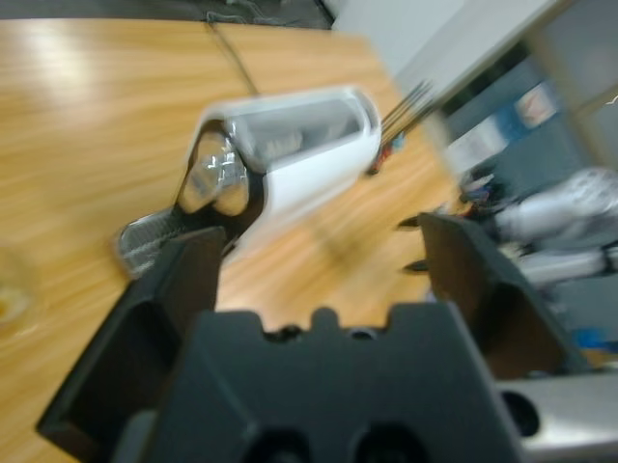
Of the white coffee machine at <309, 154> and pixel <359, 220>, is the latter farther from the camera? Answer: Yep
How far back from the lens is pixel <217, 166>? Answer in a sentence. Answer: Relative to the camera, pixel <217, 166> sits at a depth of 23.1 cm.
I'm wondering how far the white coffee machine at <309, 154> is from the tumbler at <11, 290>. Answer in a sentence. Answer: From the tumbler at <11, 290> to the white coffee machine at <309, 154> it is 30.8 cm.
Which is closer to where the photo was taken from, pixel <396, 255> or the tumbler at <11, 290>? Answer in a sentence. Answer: Looking at pixel <396, 255> and the tumbler at <11, 290>, the camera sits closer to the tumbler at <11, 290>.
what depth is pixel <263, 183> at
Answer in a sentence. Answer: The distance from the camera to pixel <263, 183> is 23.3 cm.
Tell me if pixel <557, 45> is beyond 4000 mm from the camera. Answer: Nope
